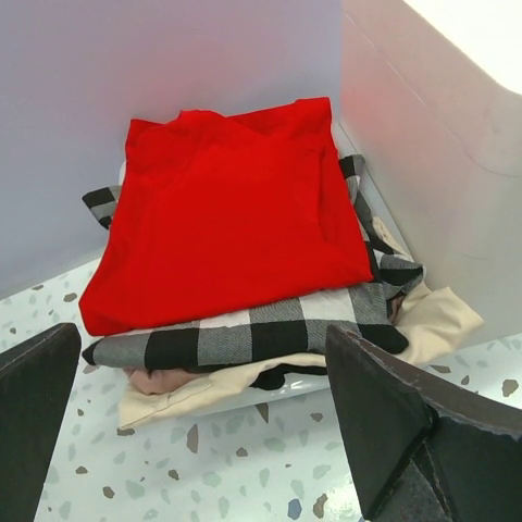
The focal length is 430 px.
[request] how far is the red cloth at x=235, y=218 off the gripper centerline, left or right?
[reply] 0.8 inches to the right.
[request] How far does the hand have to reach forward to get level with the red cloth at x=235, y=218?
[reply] 9.0 inches.
